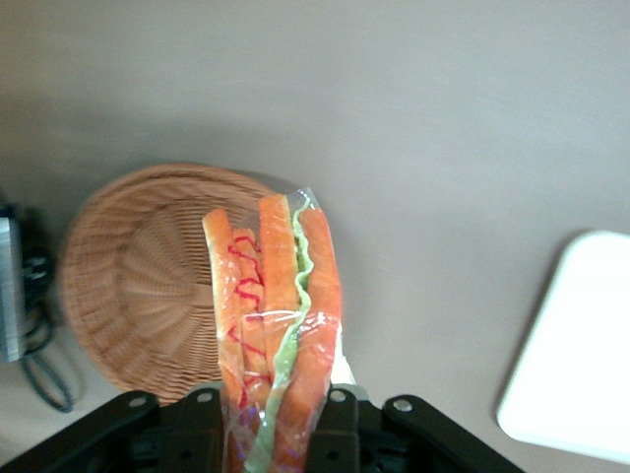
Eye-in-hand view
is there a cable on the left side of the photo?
yes, there's a dark cable looped on the left.
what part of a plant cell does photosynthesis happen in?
the chloroplast
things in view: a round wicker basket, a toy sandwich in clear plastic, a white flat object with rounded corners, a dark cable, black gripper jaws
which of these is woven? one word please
basket
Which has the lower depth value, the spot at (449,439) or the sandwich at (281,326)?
spot at (449,439)
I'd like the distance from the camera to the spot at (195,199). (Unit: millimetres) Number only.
395
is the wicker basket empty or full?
looks empty
